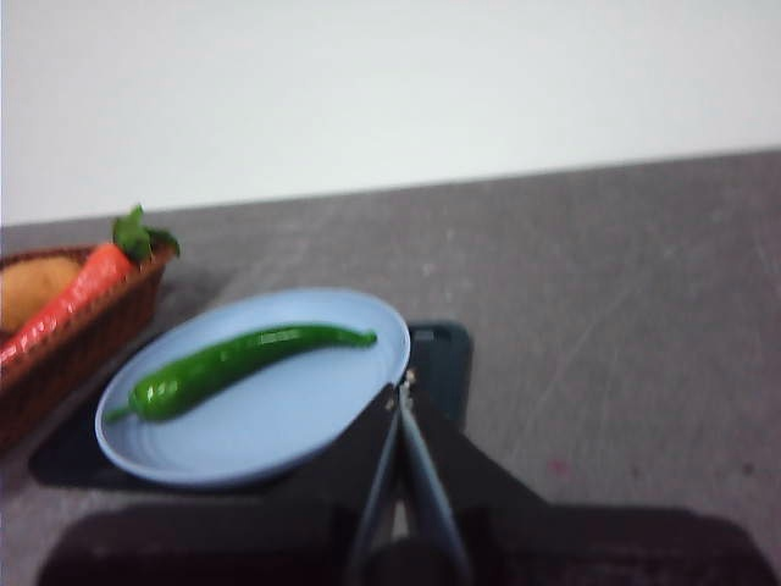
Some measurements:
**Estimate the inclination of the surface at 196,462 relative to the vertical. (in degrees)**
85

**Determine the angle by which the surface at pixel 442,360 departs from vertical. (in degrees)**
81

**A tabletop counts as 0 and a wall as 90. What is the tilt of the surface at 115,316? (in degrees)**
62

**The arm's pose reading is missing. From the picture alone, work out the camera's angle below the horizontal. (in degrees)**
27

